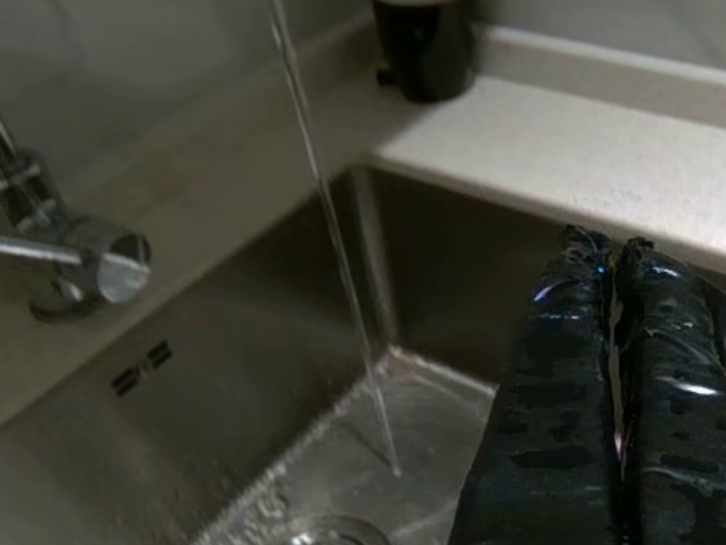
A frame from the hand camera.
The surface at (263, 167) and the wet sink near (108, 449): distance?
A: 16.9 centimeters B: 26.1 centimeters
B
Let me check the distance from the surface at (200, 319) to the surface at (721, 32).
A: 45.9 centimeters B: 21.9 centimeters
A
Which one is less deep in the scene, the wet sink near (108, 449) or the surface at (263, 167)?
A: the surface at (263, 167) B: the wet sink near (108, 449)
B
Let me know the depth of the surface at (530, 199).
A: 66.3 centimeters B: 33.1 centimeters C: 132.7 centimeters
A
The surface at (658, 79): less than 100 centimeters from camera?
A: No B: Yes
B
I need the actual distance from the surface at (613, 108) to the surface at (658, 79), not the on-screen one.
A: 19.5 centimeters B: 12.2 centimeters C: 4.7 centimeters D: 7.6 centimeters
C
